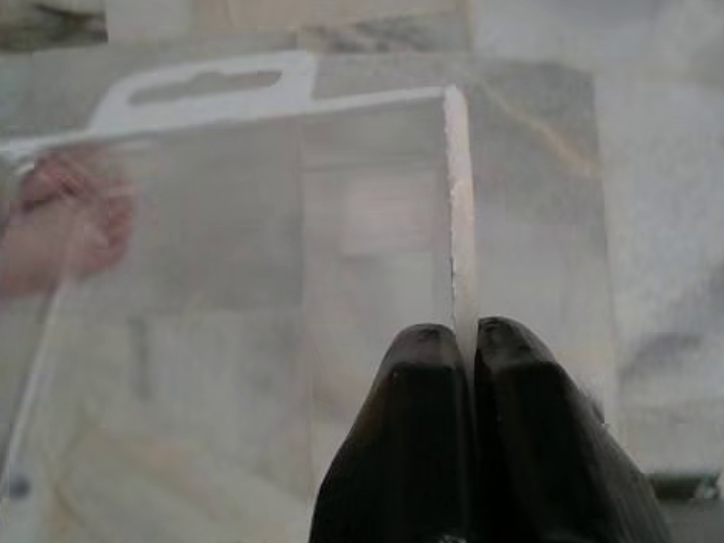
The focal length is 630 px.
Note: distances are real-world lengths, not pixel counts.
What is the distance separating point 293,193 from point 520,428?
10.6 cm

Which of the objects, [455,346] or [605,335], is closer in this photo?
[455,346]

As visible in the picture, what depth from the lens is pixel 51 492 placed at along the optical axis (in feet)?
0.461

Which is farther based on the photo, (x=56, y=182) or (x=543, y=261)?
(x=543, y=261)

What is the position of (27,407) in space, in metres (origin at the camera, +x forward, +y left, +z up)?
(0.152, 0.078, -0.032)

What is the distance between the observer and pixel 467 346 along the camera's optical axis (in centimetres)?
8.9

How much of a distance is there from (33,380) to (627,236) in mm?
605

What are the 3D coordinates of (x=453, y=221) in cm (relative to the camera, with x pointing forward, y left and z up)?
(10.6, -1.6, 0.9)

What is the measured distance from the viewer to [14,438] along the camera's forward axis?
0.488 feet

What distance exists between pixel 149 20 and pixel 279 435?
2.622ft

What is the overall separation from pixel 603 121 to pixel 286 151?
593 millimetres

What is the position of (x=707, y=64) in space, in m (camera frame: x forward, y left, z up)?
(0.654, -0.370, 0.222)

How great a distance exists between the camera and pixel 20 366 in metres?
0.139

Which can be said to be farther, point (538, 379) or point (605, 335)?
point (605, 335)

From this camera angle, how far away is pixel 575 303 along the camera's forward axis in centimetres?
63.9

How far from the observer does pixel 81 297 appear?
16.2 cm

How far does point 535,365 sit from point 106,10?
2.980 ft

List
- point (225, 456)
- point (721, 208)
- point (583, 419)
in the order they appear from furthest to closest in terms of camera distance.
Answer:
point (721, 208)
point (225, 456)
point (583, 419)

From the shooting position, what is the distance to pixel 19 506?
14.1 cm

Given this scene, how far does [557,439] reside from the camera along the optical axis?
6.2cm

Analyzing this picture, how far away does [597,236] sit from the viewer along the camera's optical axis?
25.42 inches

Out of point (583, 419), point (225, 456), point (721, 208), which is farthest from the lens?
point (721, 208)
